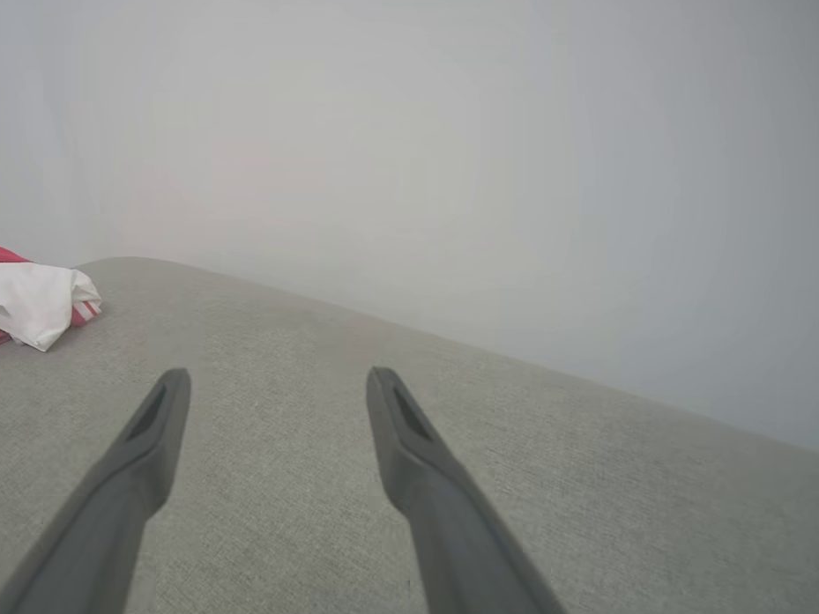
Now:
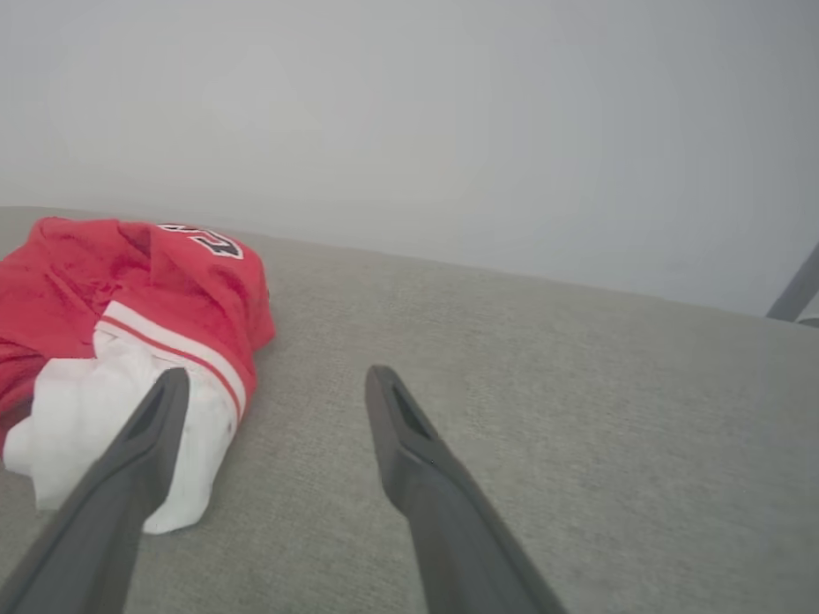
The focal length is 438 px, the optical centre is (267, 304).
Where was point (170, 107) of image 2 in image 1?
[310, 181]
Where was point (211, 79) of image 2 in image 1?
[358, 159]
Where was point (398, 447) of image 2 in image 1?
on the gripper
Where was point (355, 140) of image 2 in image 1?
[510, 237]
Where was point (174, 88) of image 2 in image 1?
[317, 164]
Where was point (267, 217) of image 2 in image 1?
[393, 300]
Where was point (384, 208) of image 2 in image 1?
[533, 311]
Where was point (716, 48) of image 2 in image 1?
out of view
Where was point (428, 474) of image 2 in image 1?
on the gripper
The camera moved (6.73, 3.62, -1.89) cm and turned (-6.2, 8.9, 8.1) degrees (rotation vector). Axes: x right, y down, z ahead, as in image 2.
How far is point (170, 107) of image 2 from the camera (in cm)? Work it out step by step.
Same point in image 1: (310, 181)
Lens distortion: small
Corrected for the turn = (310, 181) rotated by (6.2, -8.9, -8.1) degrees = (220, 128)
Shift in x = 220 − 170 = 50 px
Pixels from centre = 220 − 267 = -47 px
Depth = (focal length × move right − pixels from centre × move ahead) / shift = (438 × 6.73 − (-47) × (-1.89)) / 50 = (2947.74 − 88.83) / 50 = 2858.91 / 50 = 57.2 cm
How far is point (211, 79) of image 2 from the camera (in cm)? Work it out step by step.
Same point in image 1: (358, 159)
Lens distortion: small
Corrected for the turn = (358, 159) rotated by (6.2, -8.9, -8.1) degrees = (266, 100)
Shift in x = 266 − 211 = 55 px
Pixels from centre = 266 − 267 = -1 px
Depth = (focal length × move right − pixels from centre × move ahead) / shift = (438 × 6.73 − (-1) × (-1.89)) / 55 = (2947.74 − 1.89) / 55 = 2945.85 / 55 = 53.6 cm
